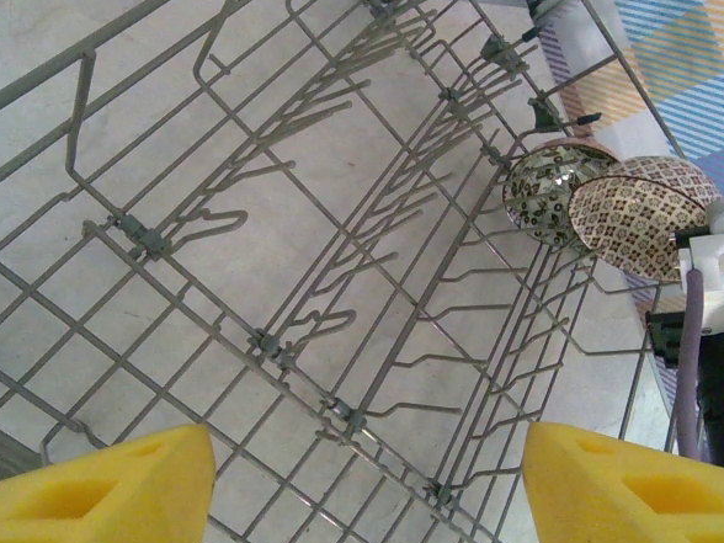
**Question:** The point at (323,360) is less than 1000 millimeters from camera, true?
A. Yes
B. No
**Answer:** A

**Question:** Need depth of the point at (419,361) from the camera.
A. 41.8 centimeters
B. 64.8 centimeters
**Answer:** A

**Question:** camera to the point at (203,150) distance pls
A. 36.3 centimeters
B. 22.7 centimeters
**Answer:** A

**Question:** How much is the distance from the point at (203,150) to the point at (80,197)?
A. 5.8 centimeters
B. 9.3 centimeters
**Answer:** B

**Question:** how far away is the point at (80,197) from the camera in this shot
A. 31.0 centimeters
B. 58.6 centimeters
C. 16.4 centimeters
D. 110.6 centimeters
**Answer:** A

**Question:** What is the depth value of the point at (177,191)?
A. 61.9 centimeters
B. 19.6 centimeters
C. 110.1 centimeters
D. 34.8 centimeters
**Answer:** D

